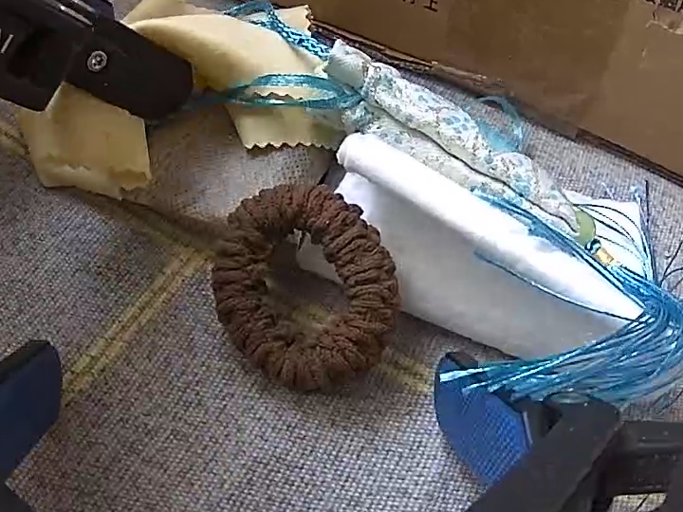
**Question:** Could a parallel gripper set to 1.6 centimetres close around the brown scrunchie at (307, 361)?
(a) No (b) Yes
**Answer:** a

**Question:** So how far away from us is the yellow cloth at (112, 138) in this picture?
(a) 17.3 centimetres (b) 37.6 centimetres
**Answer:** a

